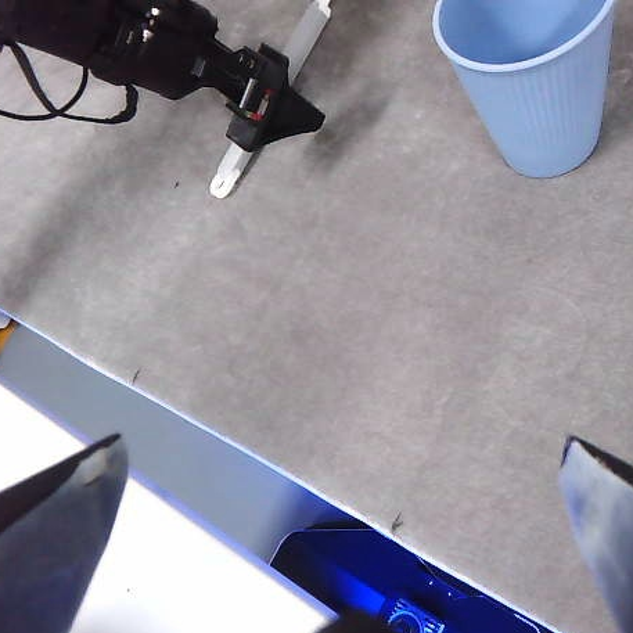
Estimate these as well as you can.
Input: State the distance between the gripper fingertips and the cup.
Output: about 0.227 m
